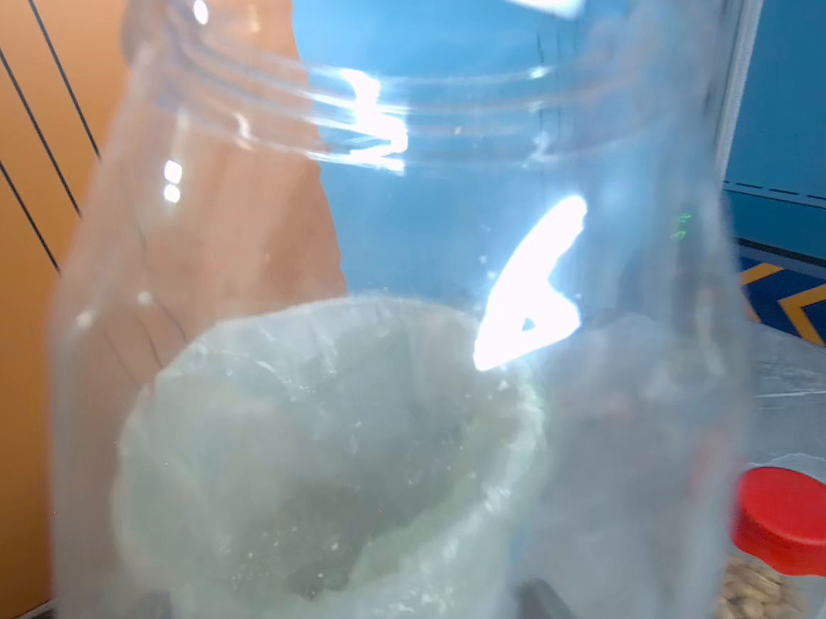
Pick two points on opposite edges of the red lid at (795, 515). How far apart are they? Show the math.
True span ≈ 6.9 cm
Opposite edges: (786, 573), (802, 474)
Span in the image = √((802 - 786)² + (573 - 474)²) = 100 px
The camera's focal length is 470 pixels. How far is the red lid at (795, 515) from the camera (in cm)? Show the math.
Depth = focal length · true span / span in the image = 470 · 6.9 / 100 = 32.4 cm
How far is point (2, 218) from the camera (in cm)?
40.6
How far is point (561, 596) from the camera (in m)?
0.378
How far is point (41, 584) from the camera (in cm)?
57.5
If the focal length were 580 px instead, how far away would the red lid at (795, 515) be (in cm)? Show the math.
Depth = focal length · true span / span in the image = 580 · 6.9 / 100 = 40.0 cm
